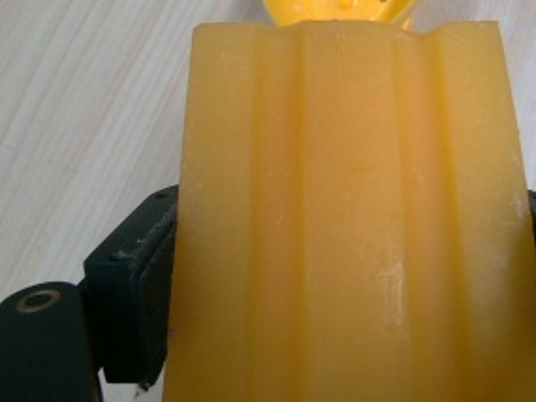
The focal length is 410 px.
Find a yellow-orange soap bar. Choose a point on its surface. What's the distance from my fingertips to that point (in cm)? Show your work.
Where the fingertips would meet: pixel (345, 205), depth ≈ 11.2 cm
Yellow-orange soap bar: pixel (356, 293), depth ≈ 7.4 cm
Ahead = object depth - fingertip depth = 7.4 - 11.2 = -3.8 cm
Right of the fingertips ≈ -0.2 cm
Down from the fingertips ≈ 1.4 cm
Straight-line distance = √(ahead² + right² + down²) = √((-3.8)² + (-0.2)² + 1.4²) = 4.1 cm
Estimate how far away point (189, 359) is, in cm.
7.2
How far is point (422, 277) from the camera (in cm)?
7.5
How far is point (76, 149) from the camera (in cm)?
21.2
